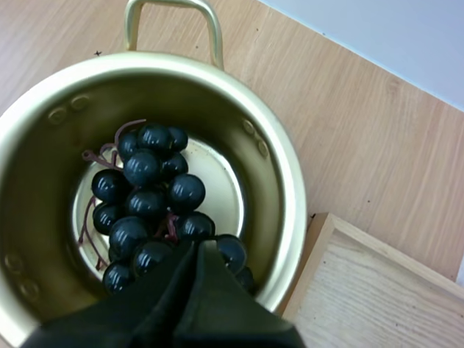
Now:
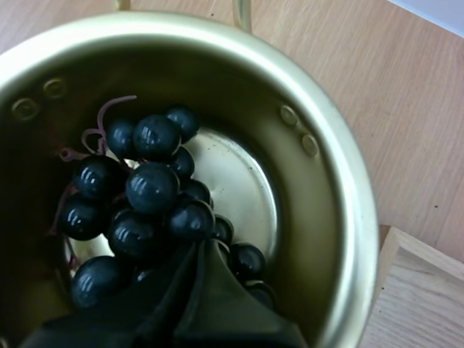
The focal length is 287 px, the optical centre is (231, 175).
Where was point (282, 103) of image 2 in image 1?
[244, 118]
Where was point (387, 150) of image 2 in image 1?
[331, 157]
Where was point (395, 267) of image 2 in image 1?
[335, 246]
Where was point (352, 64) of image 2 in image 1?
[306, 89]
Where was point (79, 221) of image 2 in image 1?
moved
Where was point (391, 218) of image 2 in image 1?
[334, 210]
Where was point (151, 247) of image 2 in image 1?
[148, 219]
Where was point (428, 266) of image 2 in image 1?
[358, 245]
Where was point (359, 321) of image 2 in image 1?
[292, 266]
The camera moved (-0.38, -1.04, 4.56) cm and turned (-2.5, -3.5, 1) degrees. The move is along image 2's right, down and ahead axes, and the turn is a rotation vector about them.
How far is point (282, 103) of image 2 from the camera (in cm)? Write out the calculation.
Match in image 1: (244, 118)
Lens distortion: small
Without the rotation = (244, 118) rotated by (2.5, 3.5, -1) degrees = (261, 104)
Disparity in x = 261 - 282 = -21 px
Pixels from centre = 261 - 231 = 30 px
Depth = (focal length × move right - pixels from centre × move ahead) / disparity = (287 × (-0.38) - 30 × 4.56) / (-21) = (-109.06 - 136.8) / (-21) = -245.86 / (-21) = 11.7 cm
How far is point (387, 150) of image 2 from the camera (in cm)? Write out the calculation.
Match in image 1: (331, 157)
Lens distortion: small
Without the rotation = (331, 157) rotated by (2.5, 3.5, -1) degrees = (351, 142)
Disparity in x = 351 - 387 = -36 px
Pixels from centre = 351 - 231 = 120 px
Depth = (focal length × move right - pixels from centre × move ahead) / disparity = (287 × (-0.38) - 120 × 4.56) / (-36) = (-109.06 - 547.2) / (-36) = -656.26 / (-36) = 18.2 cm
